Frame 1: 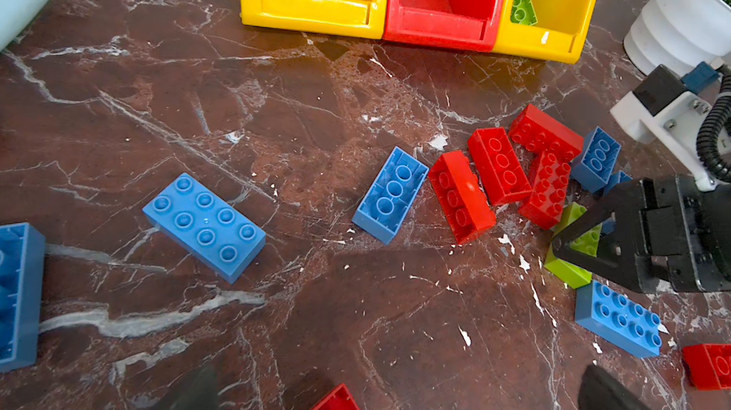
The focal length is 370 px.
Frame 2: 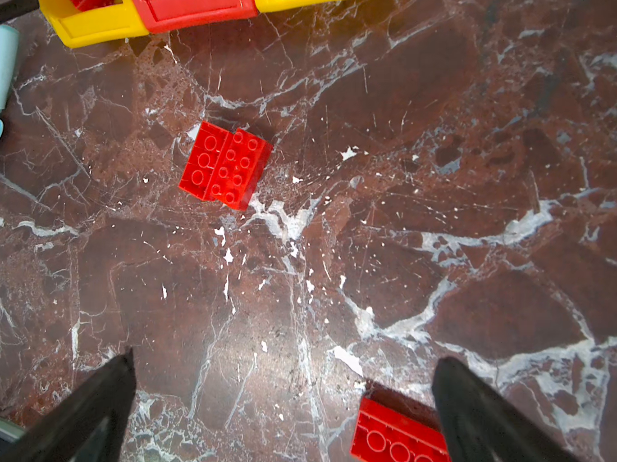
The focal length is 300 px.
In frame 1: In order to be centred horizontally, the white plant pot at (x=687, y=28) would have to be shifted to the left.
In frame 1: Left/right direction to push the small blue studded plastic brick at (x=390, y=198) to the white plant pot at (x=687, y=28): right.
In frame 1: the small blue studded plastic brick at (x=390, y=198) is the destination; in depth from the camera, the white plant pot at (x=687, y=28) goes closer
